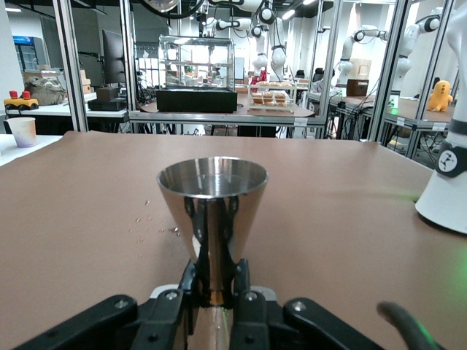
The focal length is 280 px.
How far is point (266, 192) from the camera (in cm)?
63.2
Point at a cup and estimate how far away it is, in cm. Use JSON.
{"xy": [23, 125], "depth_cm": 90.3}
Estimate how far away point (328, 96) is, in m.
1.710
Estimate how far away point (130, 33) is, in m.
1.537
